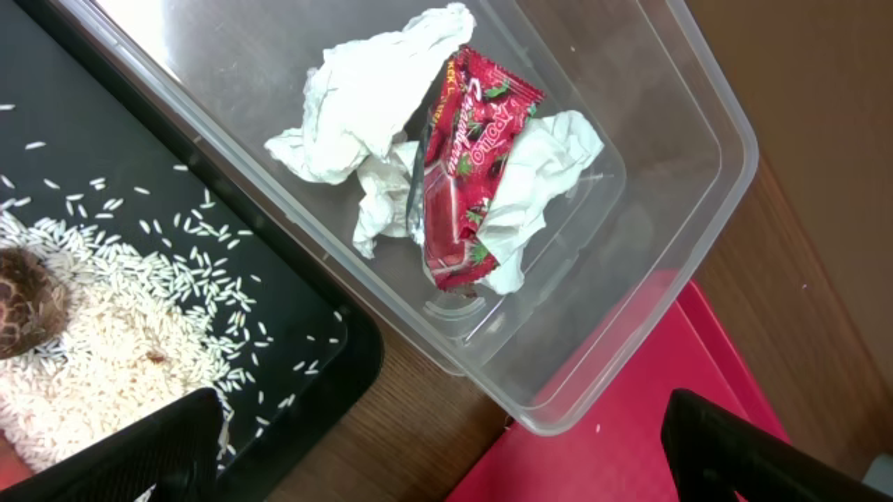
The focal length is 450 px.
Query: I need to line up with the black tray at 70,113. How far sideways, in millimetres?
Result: left by 169 mm
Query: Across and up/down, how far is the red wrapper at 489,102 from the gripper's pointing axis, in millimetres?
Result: right by 23 mm; up by 38 mm
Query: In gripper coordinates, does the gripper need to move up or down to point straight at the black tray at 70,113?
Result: up
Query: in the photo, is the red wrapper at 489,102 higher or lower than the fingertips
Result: higher
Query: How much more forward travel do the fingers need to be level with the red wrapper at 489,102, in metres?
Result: about 0.181 m
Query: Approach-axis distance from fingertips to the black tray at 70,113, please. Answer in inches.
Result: about 5.4 in
